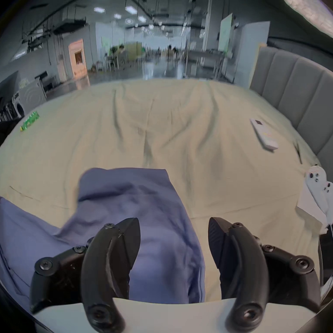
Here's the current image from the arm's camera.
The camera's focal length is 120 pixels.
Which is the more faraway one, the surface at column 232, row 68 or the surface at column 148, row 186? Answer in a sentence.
The surface at column 232, row 68 lies farther out.
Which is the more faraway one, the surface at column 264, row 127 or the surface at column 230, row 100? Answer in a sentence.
The surface at column 230, row 100 lies farther out.
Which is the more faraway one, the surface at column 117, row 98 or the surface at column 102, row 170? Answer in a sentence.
The surface at column 117, row 98 lies farther out.
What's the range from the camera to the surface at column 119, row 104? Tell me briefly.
Approximately 37.3 cm.
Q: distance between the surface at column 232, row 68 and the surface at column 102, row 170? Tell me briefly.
Just about 378.6 cm.
